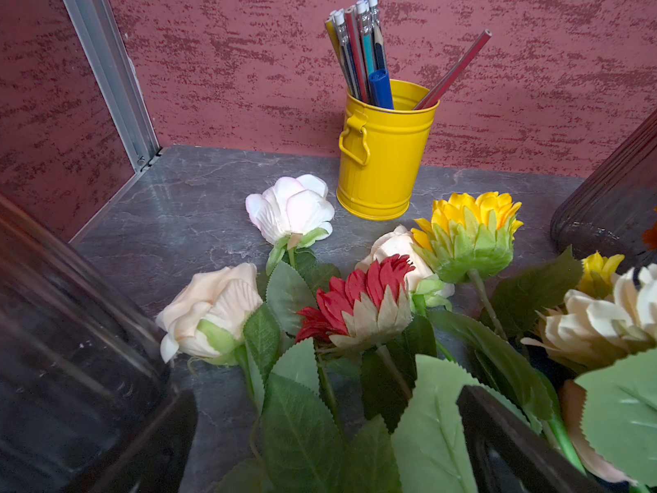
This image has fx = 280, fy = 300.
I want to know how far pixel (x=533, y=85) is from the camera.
14.6 in.
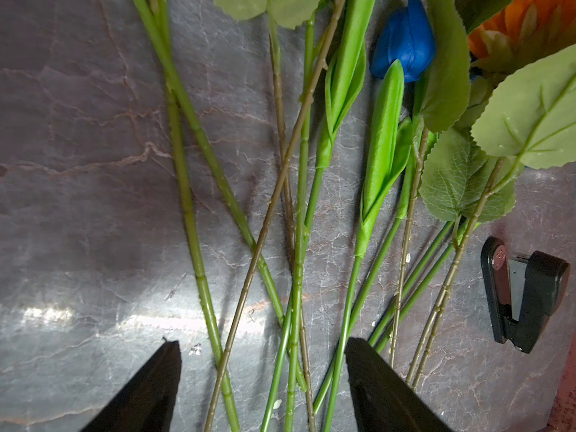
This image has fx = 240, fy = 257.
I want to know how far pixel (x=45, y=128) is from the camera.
3.6 in.
